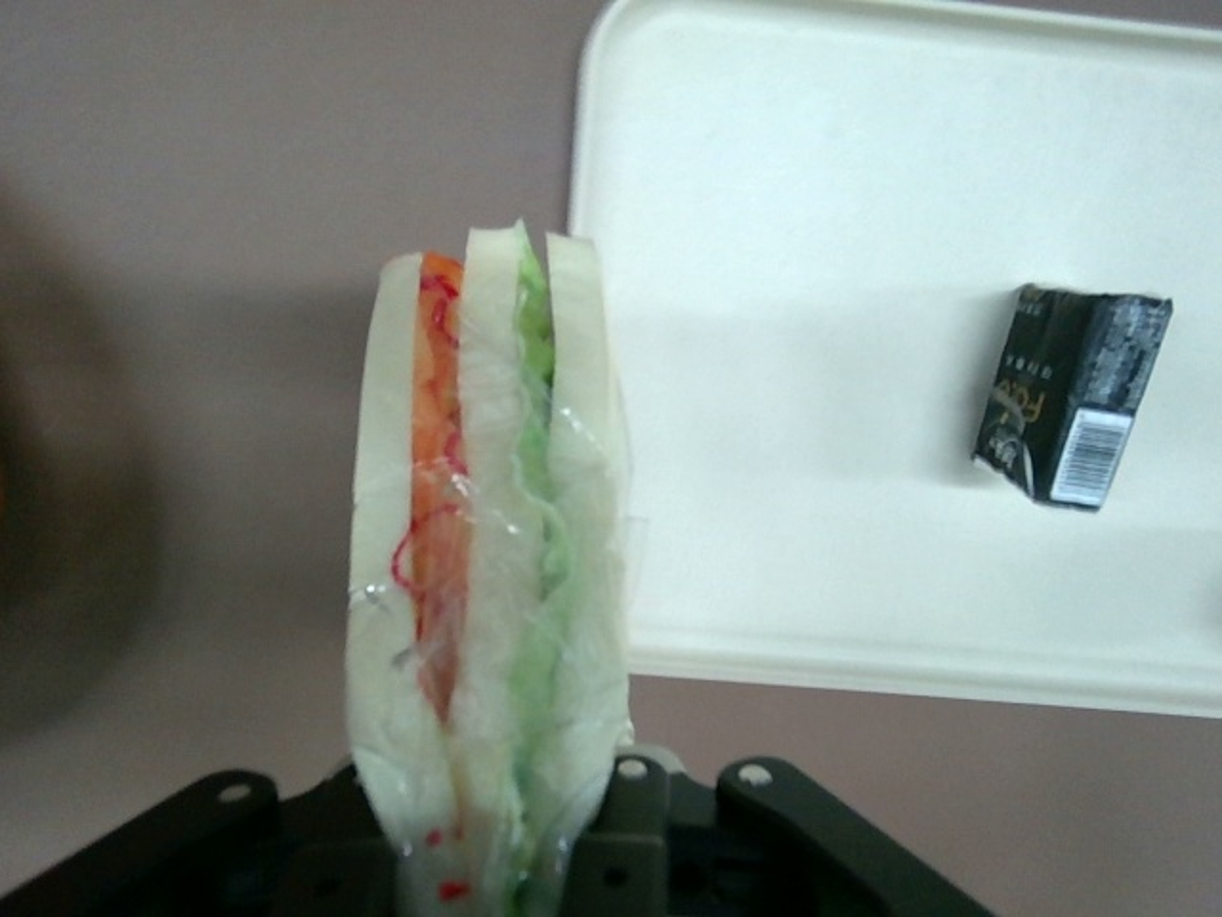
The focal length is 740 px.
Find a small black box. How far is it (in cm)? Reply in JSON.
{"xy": [1072, 394], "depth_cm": 24.7}
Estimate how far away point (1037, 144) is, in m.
0.276
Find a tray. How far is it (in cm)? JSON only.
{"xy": [800, 230], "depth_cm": 28.5}
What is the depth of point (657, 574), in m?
0.325
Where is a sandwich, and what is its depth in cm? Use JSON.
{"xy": [487, 574], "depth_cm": 11.5}
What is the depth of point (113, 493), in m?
0.314
